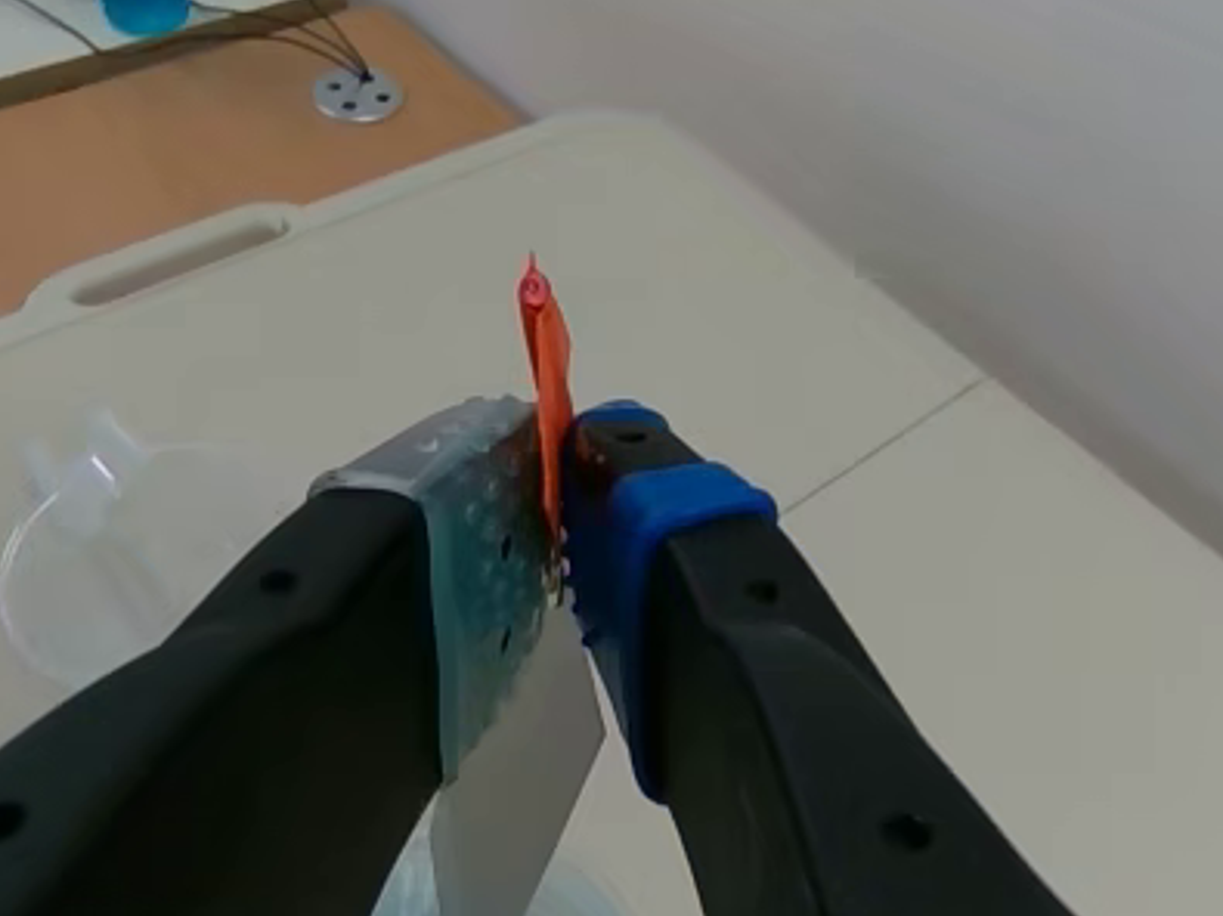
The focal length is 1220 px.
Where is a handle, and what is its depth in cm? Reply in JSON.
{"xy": [165, 258], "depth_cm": 55.8}
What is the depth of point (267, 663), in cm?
8.0
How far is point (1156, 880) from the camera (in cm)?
42.5
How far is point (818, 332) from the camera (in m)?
0.58
